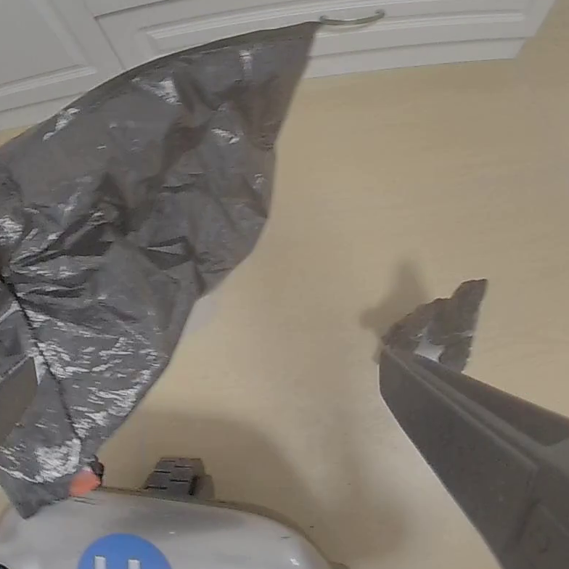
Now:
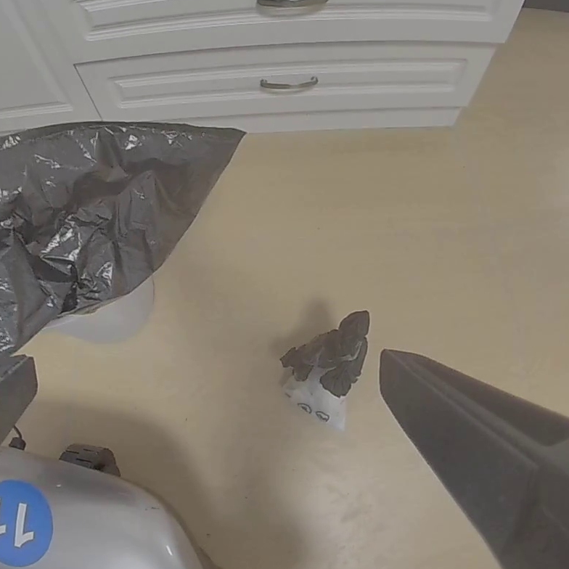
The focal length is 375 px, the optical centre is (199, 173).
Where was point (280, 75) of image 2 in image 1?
[345, 9]
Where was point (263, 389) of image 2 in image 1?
[357, 367]
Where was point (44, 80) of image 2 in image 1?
[60, 41]
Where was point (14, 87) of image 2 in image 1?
[24, 53]
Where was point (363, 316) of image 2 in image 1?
[480, 285]
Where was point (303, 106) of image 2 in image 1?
[364, 44]
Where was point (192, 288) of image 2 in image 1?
[264, 263]
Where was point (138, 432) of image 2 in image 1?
[225, 430]
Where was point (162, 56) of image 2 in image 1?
out of view
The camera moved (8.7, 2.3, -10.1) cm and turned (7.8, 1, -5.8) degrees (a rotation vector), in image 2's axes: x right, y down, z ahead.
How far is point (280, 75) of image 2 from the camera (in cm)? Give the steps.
Match in image 1: (345, 9)
Lens distortion: too large to triangulate
Depth by eye ≈ 67.5 cm
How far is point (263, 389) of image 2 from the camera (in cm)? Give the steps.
Match in image 1: (357, 367)
Lens distortion: too large to triangulate
Depth by eye ≈ 55.1 cm
